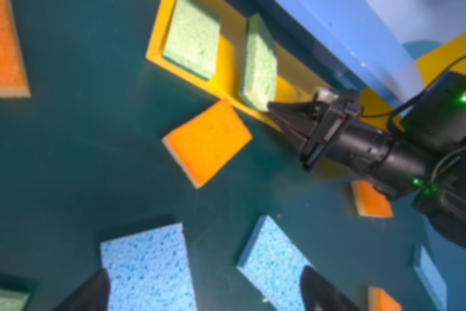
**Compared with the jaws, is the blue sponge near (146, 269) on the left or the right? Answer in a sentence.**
It's left for the blue sponge near (146, 269).

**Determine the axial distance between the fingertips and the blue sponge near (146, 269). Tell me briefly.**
5.1 centimetres or so.

